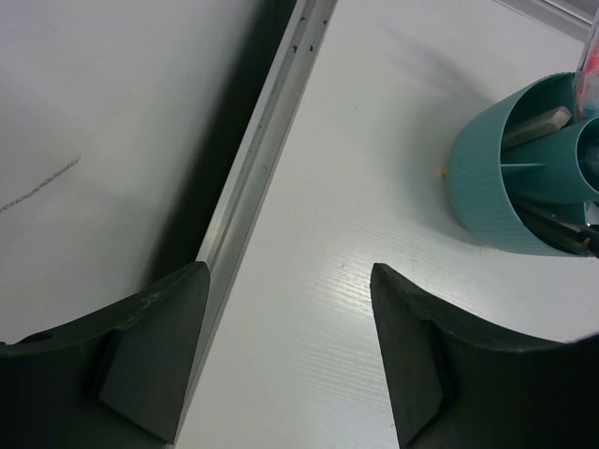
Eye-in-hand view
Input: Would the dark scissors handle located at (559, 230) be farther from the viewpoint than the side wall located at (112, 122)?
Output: no
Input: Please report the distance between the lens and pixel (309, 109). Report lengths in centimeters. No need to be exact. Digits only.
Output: 35
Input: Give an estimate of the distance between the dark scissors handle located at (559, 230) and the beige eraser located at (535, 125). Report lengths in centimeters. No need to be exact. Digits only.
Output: 9
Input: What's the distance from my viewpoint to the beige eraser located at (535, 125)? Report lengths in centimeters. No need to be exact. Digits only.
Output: 30
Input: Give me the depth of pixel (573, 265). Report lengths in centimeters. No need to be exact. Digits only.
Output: 39
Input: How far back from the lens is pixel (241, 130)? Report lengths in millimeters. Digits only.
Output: 352
